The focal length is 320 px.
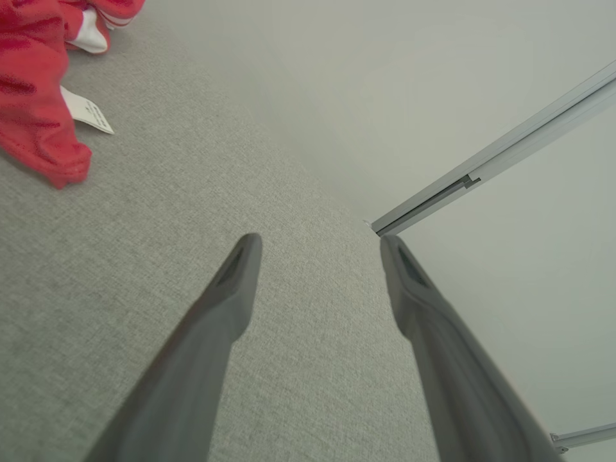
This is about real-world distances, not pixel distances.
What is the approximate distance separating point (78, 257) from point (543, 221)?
0.823 metres

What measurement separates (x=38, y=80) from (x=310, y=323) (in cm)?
21.9

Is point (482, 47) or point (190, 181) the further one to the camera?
point (482, 47)

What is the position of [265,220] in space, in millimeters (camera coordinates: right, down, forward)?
(-37, -9, 283)

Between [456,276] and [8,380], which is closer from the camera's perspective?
[8,380]

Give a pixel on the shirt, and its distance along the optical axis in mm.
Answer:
(11,65), 150 mm

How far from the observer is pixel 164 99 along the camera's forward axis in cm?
28.3

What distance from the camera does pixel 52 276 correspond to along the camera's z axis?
0.157 meters

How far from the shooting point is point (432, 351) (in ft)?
0.225

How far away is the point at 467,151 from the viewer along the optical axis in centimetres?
63.8

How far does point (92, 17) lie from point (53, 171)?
14.9 centimetres

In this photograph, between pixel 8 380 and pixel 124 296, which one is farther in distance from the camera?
pixel 124 296

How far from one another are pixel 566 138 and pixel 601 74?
124 millimetres

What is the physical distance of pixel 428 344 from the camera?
70 mm

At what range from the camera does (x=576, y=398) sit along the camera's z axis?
926 millimetres

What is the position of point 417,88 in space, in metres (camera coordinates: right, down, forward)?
(0.215, -0.282, 0.598)

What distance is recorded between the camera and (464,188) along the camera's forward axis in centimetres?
68.1

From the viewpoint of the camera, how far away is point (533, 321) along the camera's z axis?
818 mm
